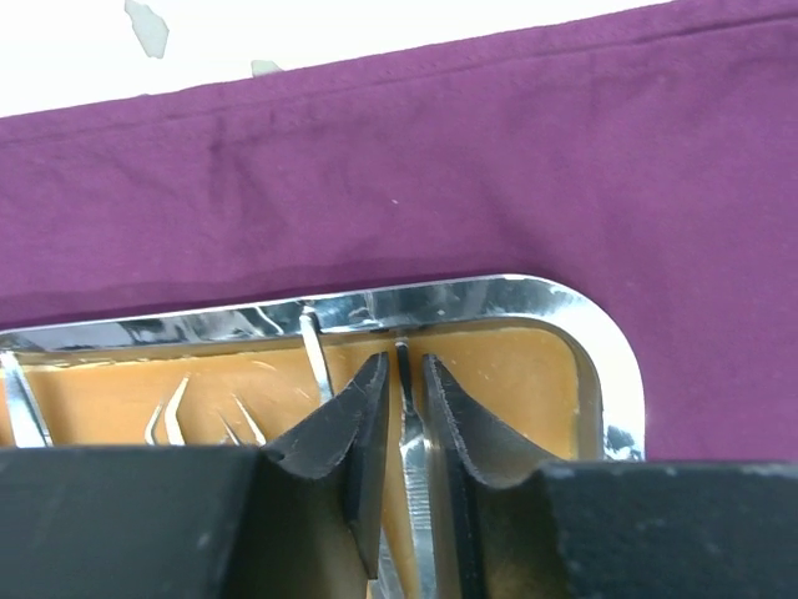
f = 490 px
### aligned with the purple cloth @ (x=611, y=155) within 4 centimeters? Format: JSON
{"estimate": false}

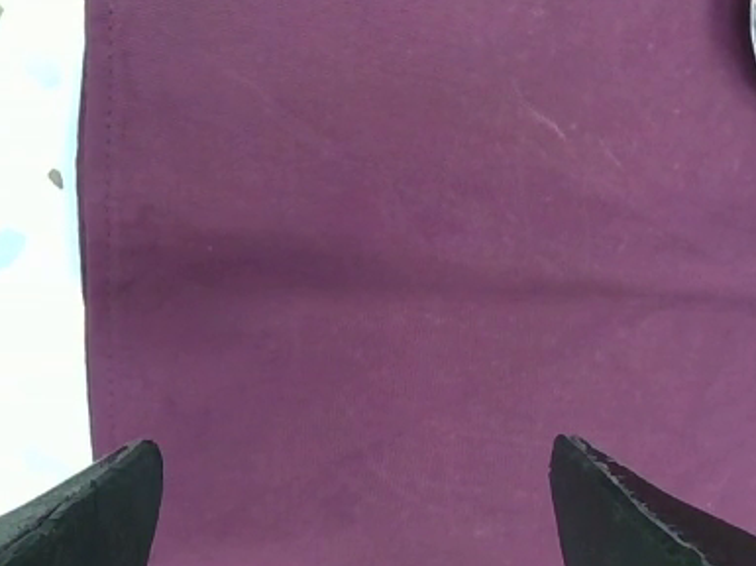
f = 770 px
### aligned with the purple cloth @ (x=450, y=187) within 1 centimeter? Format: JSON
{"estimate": false}

